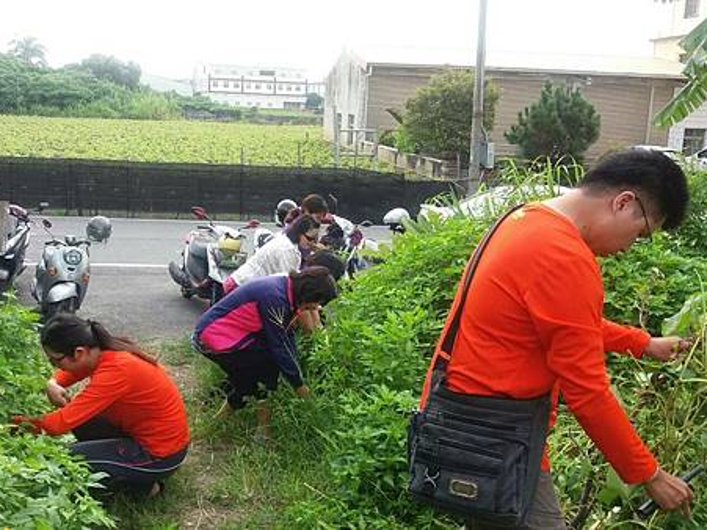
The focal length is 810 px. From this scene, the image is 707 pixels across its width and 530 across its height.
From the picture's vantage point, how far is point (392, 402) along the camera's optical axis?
381 cm

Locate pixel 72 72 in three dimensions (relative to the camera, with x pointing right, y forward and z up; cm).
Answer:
(-2218, 6261, 1520)

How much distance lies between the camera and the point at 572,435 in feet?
12.5

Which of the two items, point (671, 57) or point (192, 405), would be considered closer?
point (192, 405)

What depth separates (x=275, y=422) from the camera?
5066 millimetres

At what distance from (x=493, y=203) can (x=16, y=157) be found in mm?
13622

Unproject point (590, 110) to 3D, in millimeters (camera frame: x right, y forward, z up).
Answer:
(6701, 23268, 4382)

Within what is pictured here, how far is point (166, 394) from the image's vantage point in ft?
13.3

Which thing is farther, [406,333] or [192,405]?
[192,405]

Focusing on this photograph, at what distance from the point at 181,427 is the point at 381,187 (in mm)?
14091

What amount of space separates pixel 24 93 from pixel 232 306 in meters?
50.0

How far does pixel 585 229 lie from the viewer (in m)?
2.33

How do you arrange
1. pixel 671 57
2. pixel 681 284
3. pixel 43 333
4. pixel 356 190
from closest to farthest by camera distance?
pixel 43 333
pixel 681 284
pixel 356 190
pixel 671 57

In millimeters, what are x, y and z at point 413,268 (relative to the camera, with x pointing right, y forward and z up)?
(411, 5614, -27)

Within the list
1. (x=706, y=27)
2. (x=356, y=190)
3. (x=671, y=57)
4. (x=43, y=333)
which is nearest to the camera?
(x=43, y=333)

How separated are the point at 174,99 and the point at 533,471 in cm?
6784

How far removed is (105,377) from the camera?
3.74 m

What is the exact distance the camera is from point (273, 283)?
4965mm

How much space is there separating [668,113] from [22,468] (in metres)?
6.51

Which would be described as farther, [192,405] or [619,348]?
[192,405]

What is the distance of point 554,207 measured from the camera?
2362mm

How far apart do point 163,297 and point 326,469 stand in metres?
5.81

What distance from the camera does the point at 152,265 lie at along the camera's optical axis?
38.2 ft
